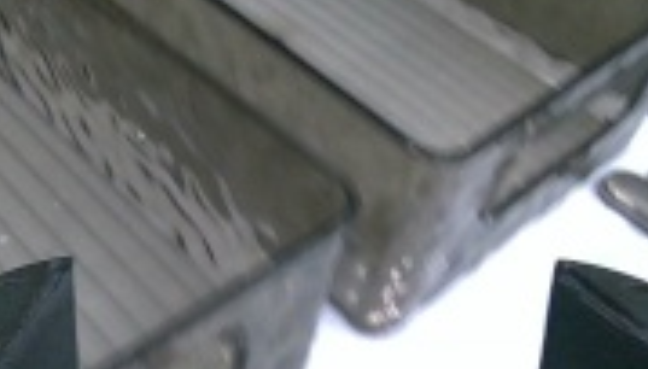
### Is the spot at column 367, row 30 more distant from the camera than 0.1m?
Yes

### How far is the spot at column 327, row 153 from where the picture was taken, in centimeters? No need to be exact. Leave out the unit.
21

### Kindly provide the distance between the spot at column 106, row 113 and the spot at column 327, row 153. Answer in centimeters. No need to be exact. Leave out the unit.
8

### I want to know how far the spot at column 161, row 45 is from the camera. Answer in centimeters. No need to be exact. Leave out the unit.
20

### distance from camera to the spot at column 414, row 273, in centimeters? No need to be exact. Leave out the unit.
22

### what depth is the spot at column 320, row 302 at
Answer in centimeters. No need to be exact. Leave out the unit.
19

